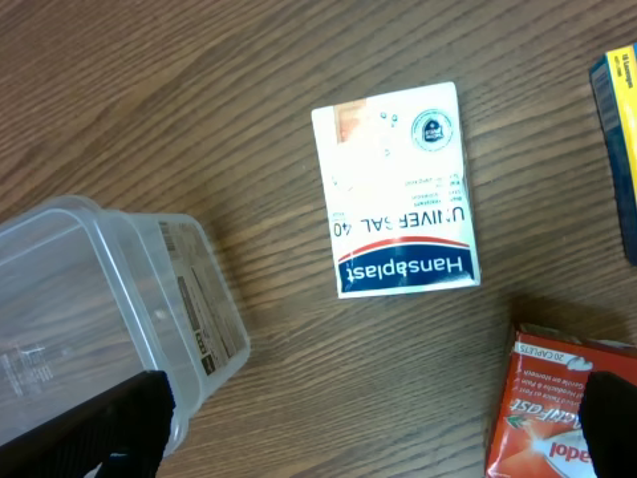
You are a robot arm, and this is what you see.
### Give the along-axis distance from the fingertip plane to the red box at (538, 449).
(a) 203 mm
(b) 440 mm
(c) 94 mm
(c) 94 mm

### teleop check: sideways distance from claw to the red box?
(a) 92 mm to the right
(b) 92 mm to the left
(a) 92 mm to the right

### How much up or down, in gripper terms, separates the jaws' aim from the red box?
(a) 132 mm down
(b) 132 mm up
(a) 132 mm down

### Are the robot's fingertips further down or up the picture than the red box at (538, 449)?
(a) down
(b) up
(b) up

